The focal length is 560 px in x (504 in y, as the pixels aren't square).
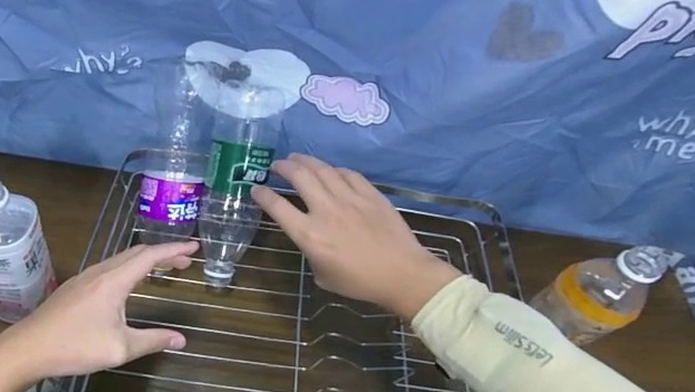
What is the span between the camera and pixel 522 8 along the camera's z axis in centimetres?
50.0

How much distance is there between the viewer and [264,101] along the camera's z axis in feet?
1.81

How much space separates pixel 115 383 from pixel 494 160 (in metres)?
0.48

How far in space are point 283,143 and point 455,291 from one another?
28.3 centimetres

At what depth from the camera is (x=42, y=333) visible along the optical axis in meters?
0.34

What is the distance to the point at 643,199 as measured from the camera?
2.452 ft

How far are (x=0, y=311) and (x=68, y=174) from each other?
240 millimetres

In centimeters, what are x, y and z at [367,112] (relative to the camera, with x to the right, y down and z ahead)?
(1.7, -9.0, 57.9)

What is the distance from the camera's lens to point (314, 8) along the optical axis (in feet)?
1.48

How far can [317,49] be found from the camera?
505 mm

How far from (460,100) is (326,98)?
0.421 feet

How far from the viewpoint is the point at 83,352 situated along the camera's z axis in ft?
1.15

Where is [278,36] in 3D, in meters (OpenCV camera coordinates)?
(-0.059, -0.148, 0.480)

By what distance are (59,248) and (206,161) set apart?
0.19 meters

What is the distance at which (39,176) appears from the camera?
2.073ft

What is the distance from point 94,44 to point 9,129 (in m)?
0.21

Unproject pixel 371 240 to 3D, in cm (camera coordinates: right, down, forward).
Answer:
(1.6, 3.7, 43.2)

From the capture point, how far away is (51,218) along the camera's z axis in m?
0.57
